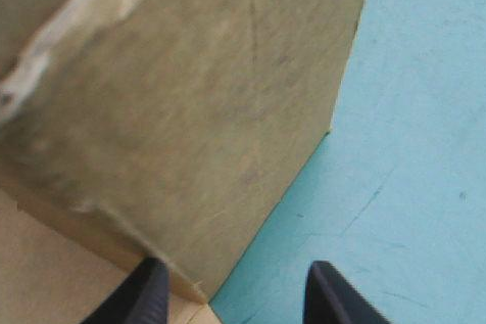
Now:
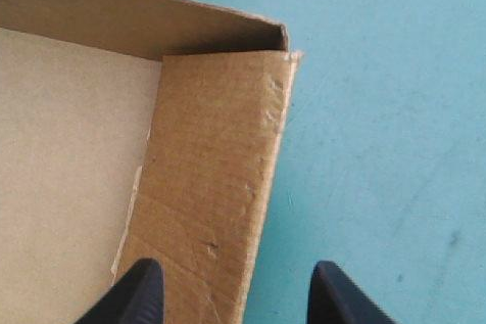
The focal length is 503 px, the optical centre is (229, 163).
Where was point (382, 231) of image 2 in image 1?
[441, 140]
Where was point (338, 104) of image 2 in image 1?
[397, 6]
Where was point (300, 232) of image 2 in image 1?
[341, 130]
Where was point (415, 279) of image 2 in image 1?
[482, 200]
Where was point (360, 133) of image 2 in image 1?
[420, 36]
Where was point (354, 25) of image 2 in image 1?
out of view
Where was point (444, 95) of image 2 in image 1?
out of view
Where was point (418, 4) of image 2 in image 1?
out of view
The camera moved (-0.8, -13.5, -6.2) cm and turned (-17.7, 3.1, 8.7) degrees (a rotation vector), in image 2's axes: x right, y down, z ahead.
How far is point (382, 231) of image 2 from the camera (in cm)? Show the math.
In image 1: (441, 140)
Lens distortion: small
Without the rotation = (441, 140) rotated by (17.7, -3.1, -8.7) degrees = (406, -53)
Disparity in y = -53 - 231 = -284 px
Pixels from centre = -53 - 163 = -216 px
Depth = (focal length * move down - pixels from centre * move ahead) / disparity = (503 * (-13.5) - (-216) * (-6.2)) / (-284) = (-6790.5 - 1339.2) / (-284) = -8129.7 / (-284) = 28.6 cm
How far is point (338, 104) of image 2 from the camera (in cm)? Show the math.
In image 1: (397, 6)
Lens distortion: small
Without the rotation = (397, 6) rotated by (17.7, -3.1, -8.7) degrees = (351, -212)
Disparity in y = -212 - 104 = -316 px
Pixels from centre = -212 - 163 = -375 px
Depth = (focal length * move down - pixels from centre * move ahead) / disparity = (503 * (-13.5) - (-375) * (-6.2)) / (-316) = (-6790.5 - 2325) / (-316) = -9115.5 / (-316) = 28.8 cm
